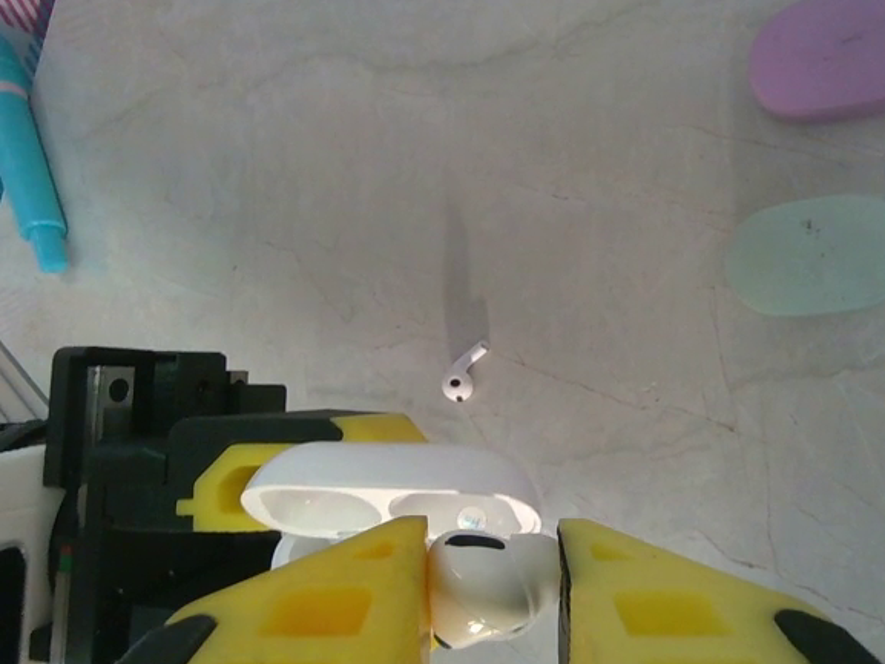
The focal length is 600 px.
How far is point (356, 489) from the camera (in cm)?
11.3
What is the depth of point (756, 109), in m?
0.241
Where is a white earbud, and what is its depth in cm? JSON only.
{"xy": [483, 586], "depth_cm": 8.0}
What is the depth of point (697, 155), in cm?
25.2
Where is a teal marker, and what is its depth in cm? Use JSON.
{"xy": [31, 169], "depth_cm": 48.6}
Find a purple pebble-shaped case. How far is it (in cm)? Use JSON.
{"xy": [848, 49], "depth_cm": 20.3}
